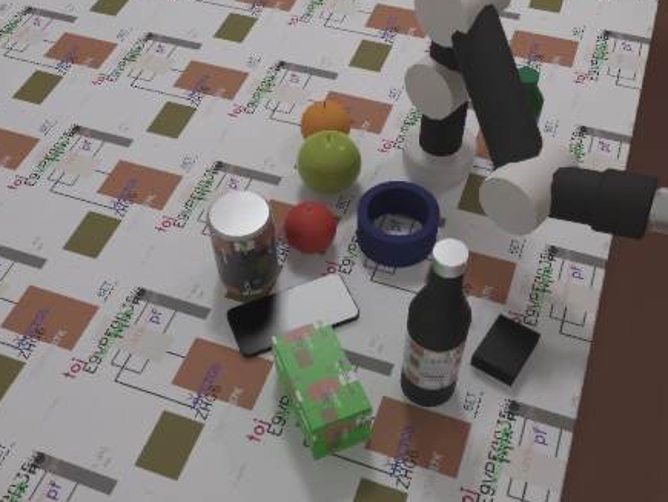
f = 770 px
Question: Could you work out the distance between the phone at <291, 312> and the box at <321, 389>? In centimeters, please. Don't use digits.
Answer: Fifteen centimetres.

Question: Checking: how far is the phone at <291, 312> from my camera right now? In centimeters, please. Don't use digits.
Answer: Ninety centimetres.

Question: Find out if the box at <321, 389> is farther than 110 centimetres from the camera
Answer: No.

Question: Range to the spot at <349, 445>? In centimeters, please. Don't use digits.
Answer: Eighty centimetres.

